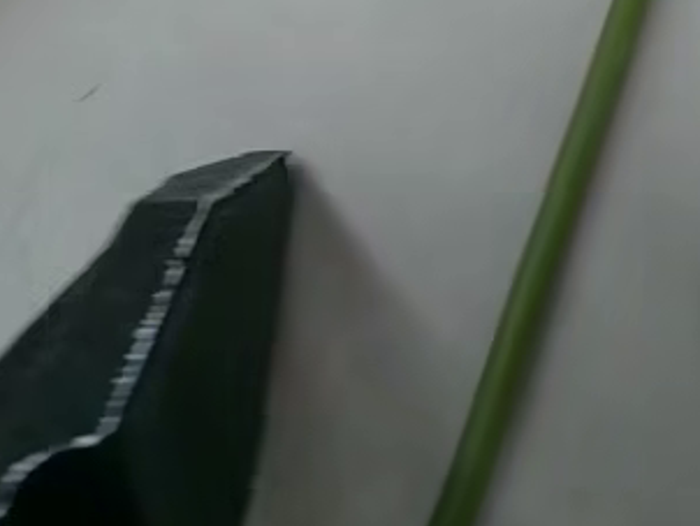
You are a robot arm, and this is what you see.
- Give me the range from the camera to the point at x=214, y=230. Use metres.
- roughly 0.076 meters
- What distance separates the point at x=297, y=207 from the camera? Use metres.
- roughly 0.104 meters
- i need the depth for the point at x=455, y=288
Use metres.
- roughly 0.099 meters
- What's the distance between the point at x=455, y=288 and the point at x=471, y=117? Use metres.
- roughly 0.020 meters
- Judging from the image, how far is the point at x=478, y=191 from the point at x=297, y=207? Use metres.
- roughly 0.020 meters
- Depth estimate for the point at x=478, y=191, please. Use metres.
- roughly 0.101 meters
